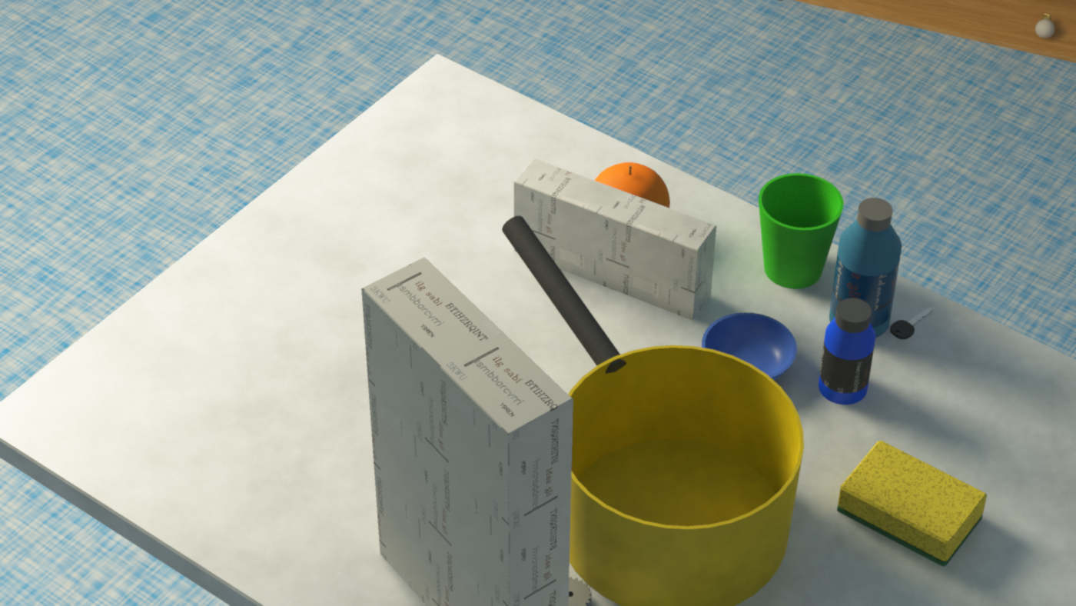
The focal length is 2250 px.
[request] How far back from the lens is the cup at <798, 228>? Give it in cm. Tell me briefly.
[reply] Estimated at 203 cm.
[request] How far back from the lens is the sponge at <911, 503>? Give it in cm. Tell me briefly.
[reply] Estimated at 187 cm.
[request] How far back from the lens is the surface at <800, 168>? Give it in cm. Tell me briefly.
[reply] Estimated at 332 cm.
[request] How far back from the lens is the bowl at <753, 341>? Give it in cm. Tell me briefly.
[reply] Estimated at 204 cm.
